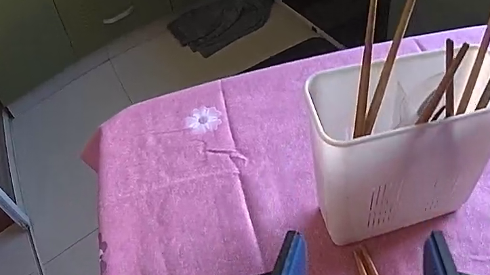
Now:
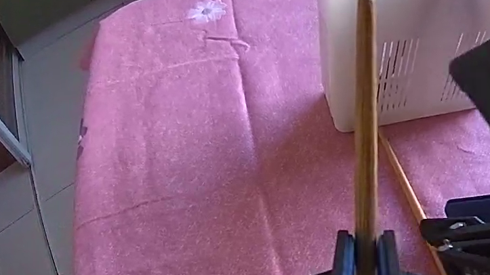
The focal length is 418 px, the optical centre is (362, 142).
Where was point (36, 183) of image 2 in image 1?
[36, 245]
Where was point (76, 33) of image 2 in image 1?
[65, 90]
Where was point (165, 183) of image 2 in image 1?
out of view
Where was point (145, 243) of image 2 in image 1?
out of view
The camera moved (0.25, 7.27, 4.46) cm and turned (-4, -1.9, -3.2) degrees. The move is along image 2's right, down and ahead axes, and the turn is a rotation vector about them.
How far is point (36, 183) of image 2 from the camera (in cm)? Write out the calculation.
Match in image 1: (36, 245)
Lens distortion: too large to triangulate
Estimated depth ≈ 102.4 cm
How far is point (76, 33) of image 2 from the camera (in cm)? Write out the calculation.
Match in image 1: (65, 90)
Lens distortion: too large to triangulate
Estimated depth ≈ 140.2 cm
